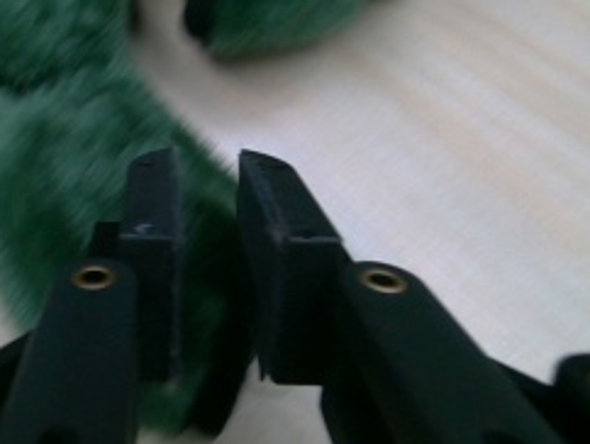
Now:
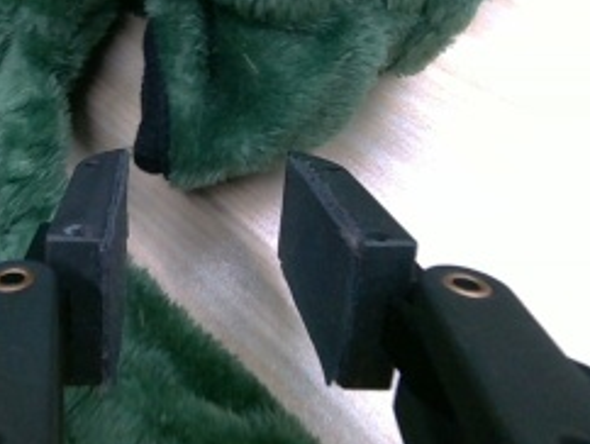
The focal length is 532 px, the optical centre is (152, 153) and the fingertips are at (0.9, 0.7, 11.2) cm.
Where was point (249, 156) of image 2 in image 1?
[272, 25]
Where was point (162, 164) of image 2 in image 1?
[203, 28]
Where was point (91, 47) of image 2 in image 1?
out of view
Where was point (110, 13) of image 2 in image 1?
out of view
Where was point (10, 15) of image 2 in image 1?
out of view
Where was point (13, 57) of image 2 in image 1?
out of view
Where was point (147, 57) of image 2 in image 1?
out of view
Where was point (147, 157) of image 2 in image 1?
[190, 26]
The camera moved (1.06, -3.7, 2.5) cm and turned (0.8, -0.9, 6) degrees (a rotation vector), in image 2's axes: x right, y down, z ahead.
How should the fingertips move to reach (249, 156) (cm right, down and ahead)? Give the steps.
Same point in image 1: (272, 25)
Lens distortion: small
With the camera's turn undone = (272, 25) rotated by (-0.8, 0.9, -6) degrees = (267, 20)
Disparity in y = 20 - 156 = -136 px
Pixels from centre = 20 - 153 = -133 px
Depth = (focal length · move down - pixels from centre · move ahead) / disparity = (532 · (-3.7) - (-133) · 2.5) / (-136) = (-1968.4 - (-332.5)) / (-136) = -1635.9 / (-136) = 12.0 cm
Right of the camera = (x - centre x) · depth / focal length = (249 - 152) · 12.0 / 532 = 2.2 cm
Down from the camera = (y - centre y) · depth / focal length = (156 - 153) · 12.0 / 532 = 0.1 cm
From the fingertips = (right, down, depth) - fingertips = (2.2, 0.1, 12.0) - (0.9, 0.7, 11.2) = (1.3, -0.6, 0.8) cm
If I closed now, would that point be between the fingertips? maybe
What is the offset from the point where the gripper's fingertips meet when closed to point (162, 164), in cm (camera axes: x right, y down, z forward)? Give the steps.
Same point in image 1: (203, 28)
Lens distortion: small
With the camera's turn undone = (203, 28) rotated by (-0.8, 0.9, -6) degrees = (198, 31)
Disparity in y = 31 - 164 = -133 px
Pixels from centre = 31 - 153 = -122 px
Depth = (focal length · move down - pixels from centre · move ahead) / disparity = (532 · (-3.7) - (-122) · 2.5) / (-133) = (-1968.4 - (-305)) / (-133) = -1663.4 / (-133) = 12.5 cm
Right of the camera = (x - centre x) · depth / focal length = (162 - 152) · 12.5 / 532 = 0.2 cm
Down from the camera = (y - centre y) · depth / focal length = (164 - 153) · 12.5 / 532 = 0.3 cm
From the fingertips = (right, down, depth) - fingertips = (0.2, 0.3, 12.5) - (0.9, 0.7, 11.2) = (-0.7, -0.4, 1.3) cm
If I closed now, would that point be between the fingertips? maybe
